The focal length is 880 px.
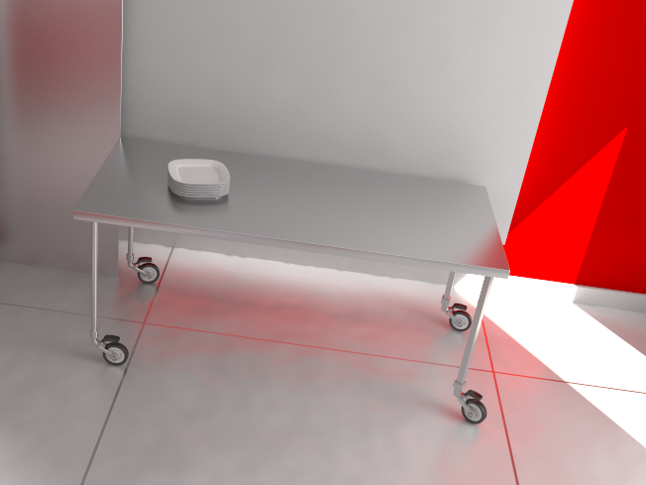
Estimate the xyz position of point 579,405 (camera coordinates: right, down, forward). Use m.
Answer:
(1.05, 0.67, 3.63)

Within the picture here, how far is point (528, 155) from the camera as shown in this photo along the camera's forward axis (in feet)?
12.2

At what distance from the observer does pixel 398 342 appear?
384 cm

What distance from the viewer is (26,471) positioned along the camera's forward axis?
2.85 m

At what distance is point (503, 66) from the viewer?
11.7 ft

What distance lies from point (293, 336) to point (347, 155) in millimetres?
805

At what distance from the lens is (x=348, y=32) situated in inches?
138

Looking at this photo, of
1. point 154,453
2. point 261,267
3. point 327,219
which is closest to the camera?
point 154,453

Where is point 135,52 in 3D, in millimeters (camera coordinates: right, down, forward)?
(-761, -769, 3570)

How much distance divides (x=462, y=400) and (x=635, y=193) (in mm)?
1408

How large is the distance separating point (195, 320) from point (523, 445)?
4.74ft

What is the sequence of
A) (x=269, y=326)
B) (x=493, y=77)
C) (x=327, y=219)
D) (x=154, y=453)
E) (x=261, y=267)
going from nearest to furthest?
(x=154, y=453) < (x=327, y=219) < (x=493, y=77) < (x=269, y=326) < (x=261, y=267)

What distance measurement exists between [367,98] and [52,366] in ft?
5.42

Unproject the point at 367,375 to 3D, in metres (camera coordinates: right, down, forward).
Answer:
(0.18, 0.55, 3.60)

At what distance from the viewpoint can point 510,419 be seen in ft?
11.4

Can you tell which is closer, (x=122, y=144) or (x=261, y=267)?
(x=122, y=144)

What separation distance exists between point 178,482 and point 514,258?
2.10 meters

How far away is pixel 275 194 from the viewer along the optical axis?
3.39 metres

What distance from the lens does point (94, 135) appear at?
3667mm

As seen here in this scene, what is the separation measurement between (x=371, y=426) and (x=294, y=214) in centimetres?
85

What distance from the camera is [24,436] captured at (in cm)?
299

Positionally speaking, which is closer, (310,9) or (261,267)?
(310,9)

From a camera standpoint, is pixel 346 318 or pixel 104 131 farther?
pixel 346 318
